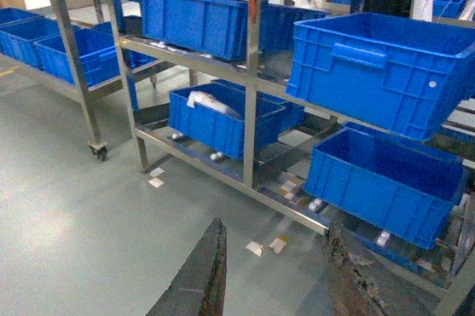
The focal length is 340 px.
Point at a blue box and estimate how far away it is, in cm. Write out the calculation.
Location: (402, 188)
Edge pixels: (317, 144), (451, 208)
Apparent span = √((451 - 317)² + (208 - 144)²) = 148 px
Real span ≈ 42.6 cm
Distance from the camera = focal length × real span / apparent span = 340 × 42.6 / 148 = 97.9 cm
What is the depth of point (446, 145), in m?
0.710
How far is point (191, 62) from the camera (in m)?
1.109
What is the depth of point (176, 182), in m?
1.629
